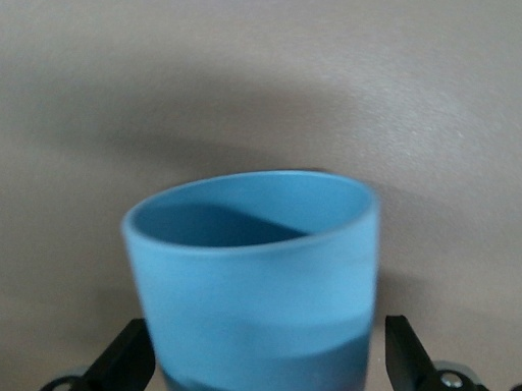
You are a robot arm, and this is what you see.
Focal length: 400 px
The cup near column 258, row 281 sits 71 mm from the gripper's fingertips.
